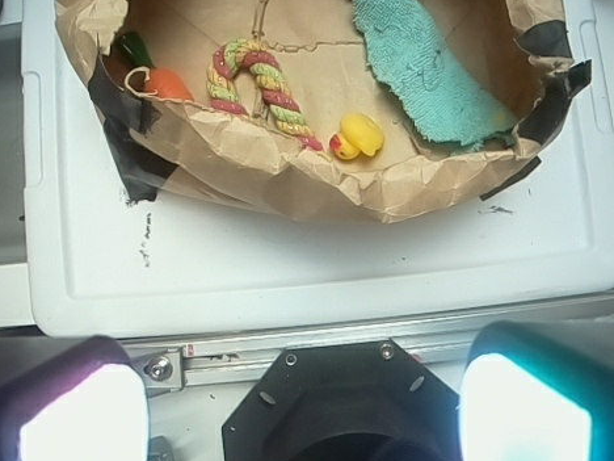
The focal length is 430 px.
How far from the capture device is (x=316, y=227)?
11.61 inches

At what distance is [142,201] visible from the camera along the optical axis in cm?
29.2

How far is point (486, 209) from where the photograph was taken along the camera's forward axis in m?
0.30

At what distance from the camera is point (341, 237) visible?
296 mm

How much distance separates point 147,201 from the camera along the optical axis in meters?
0.29

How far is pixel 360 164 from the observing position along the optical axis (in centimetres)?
28.4
